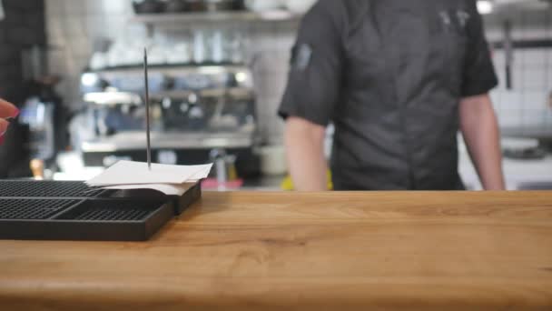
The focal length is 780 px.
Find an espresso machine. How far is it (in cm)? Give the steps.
Location: (173, 115)
Edge pixels: (86, 114), (255, 117)
Size in pixels = sqrt((255 - 86)**2 + (117 - 114)**2) = 169 px
Actual size ~ 74.0 cm
Depth = focal length * actual size / size in pixels = 780 * 74.0 / 169 = 341.5 cm
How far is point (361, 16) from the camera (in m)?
2.043
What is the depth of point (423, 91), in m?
2.055
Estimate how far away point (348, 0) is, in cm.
205.1
